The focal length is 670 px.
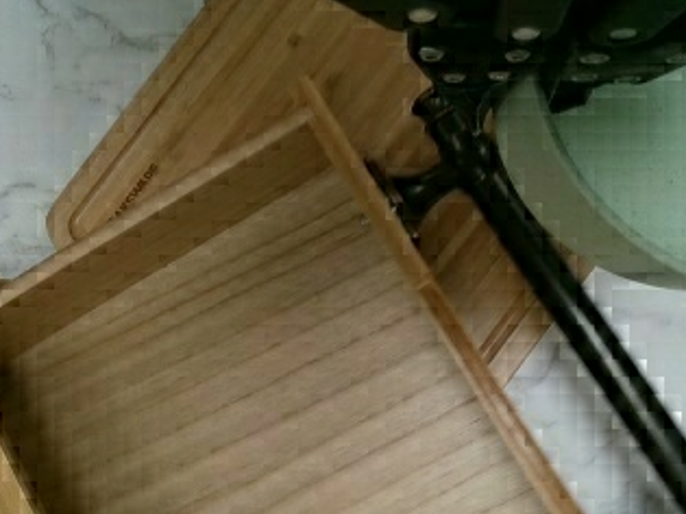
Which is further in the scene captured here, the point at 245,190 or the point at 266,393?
the point at 266,393

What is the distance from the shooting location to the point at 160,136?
0.439m

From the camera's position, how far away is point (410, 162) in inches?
16.15

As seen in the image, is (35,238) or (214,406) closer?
(214,406)

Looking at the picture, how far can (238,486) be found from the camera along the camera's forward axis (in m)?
0.391

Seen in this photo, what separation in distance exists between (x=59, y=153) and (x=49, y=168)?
13 mm

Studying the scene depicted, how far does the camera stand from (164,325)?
1.334ft

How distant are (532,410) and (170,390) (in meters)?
0.216

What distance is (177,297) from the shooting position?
407 millimetres

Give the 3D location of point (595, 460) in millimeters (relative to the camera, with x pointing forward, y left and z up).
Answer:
(394, -149, -120)

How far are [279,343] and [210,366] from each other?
0.044 metres

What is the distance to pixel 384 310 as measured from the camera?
390 mm

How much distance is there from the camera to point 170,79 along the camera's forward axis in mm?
442

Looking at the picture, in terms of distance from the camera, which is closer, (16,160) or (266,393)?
(266,393)

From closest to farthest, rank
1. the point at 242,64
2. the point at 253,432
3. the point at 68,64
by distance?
1. the point at 253,432
2. the point at 242,64
3. the point at 68,64

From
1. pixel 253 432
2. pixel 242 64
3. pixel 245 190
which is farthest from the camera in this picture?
pixel 242 64

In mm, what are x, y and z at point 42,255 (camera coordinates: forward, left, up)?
(460, 201, 1)

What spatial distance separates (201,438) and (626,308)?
265mm

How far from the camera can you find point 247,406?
39.6 centimetres

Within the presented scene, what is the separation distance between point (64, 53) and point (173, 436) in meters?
0.276

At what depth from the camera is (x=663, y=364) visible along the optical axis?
0.399 metres

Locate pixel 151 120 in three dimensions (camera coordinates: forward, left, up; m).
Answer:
(0.441, 0.124, 0.088)

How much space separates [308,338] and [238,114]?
15.2cm
